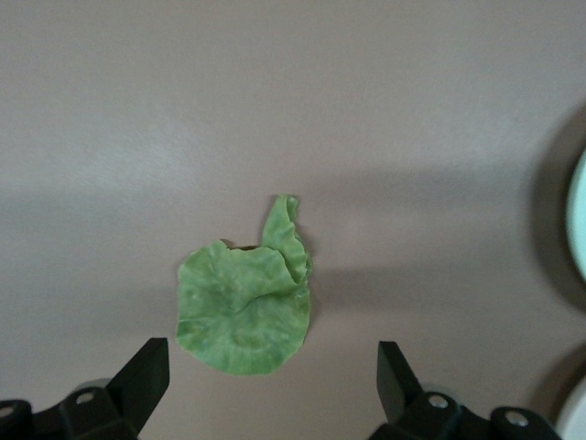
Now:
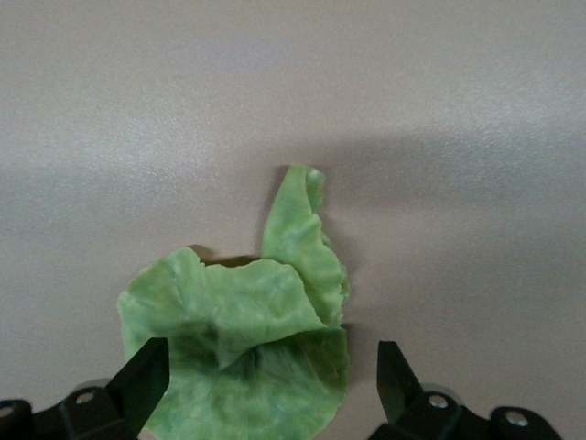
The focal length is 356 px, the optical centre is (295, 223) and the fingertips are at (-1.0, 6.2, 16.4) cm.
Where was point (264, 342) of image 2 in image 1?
[262, 294]
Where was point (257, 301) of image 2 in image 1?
[259, 270]
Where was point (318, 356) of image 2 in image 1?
[292, 303]
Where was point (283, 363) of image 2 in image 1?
[272, 308]
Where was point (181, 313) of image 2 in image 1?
[213, 278]
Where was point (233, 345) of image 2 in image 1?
[243, 296]
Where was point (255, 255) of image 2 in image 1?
[258, 245]
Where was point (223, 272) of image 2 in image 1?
[240, 253]
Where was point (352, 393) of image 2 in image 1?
[312, 329]
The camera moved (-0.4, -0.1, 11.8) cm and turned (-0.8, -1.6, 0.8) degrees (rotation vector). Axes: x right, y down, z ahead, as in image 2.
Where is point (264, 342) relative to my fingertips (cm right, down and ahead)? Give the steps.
Same point in image 1: (262, 294)
Lens distortion: small
Corrected for the turn = (262, 294) rotated by (0.8, 1.6, -0.8) degrees = (273, 289)
Shift in y = 289 - 342 = -53 px
Pixels from centre = 289 - 223 = 66 px
Depth = (focal length * move down - pixels from centre * move ahead) / shift = (356 * (-0.1) - 66 * 11.8) / (-53) = (-35.6 - 778.8) / (-53) = -814.4 / (-53) = 15.4 cm
Right of the camera = (x - centre x) * depth / focal length = (264 - 295) * 15.4 / 356 = -1.3 cm
Down from the camera = (y - centre y) * depth / focal length = (342 - 223) * 15.4 / 356 = 5.1 cm
Offset = (right, down, depth) - fingertips = (-1.3, 5.1, 15.4) - (-1.0, 6.2, 16.4) = (-0.3, -1.1, -1.0) cm
Would the fingertips close on that exact spot? maybe
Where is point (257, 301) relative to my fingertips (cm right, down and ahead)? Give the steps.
Same point in image 1: (259, 270)
Lens distortion: small
Corrected for the turn = (259, 270) rotated by (0.8, 1.6, -0.8) degrees = (270, 265)
Shift in y = 265 - 301 = -36 px
Pixels from centre = 265 - 223 = 42 px
Depth = (focal length * move down - pixels from centre * move ahead) / shift = (356 * (-0.1) - 42 * 11.8) / (-36) = (-35.6 - 495.6) / (-36) = -531.2 / (-36) = 14.8 cm
Right of the camera = (x - centre x) * depth / focal length = (257 - 295) * 14.8 / 356 = -1.6 cm
Down from the camera = (y - centre y) * depth / focal length = (301 - 223) * 14.8 / 356 = 3.2 cm
Offset = (right, down, depth) - fingertips = (-1.6, 3.2, 14.8) - (-1.0, 6.2, 16.4) = (-0.6, -3.0, -1.6) cm
Would the fingertips close on that exact spot? no
